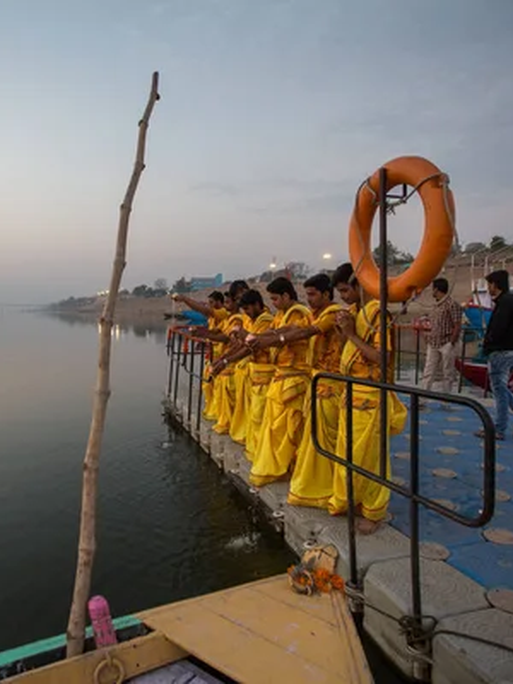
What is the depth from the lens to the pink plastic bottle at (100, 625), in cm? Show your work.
Edge pixels: (95, 595), (107, 647)
Real size across the view ≈ 24.6 cm
Apparent size = √((107 - 95)² + (647 - 595)²) = 53 px
Focal length ≈ 440 px
Distance from the camera = focal length · real size / apparent size = 440 · 24.6 / 53 = 204.2 cm
